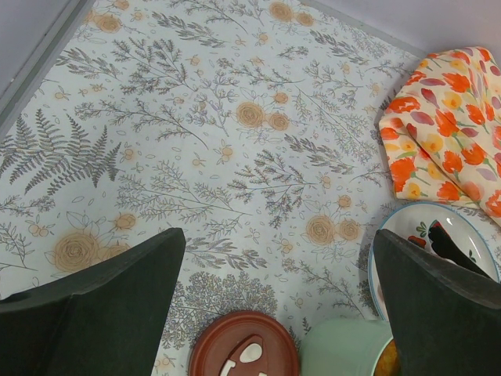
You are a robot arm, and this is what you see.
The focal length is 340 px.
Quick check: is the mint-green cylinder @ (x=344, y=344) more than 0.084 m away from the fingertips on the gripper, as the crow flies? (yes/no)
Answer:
yes
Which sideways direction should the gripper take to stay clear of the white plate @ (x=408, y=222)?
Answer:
left
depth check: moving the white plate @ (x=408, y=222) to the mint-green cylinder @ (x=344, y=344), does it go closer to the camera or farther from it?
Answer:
closer
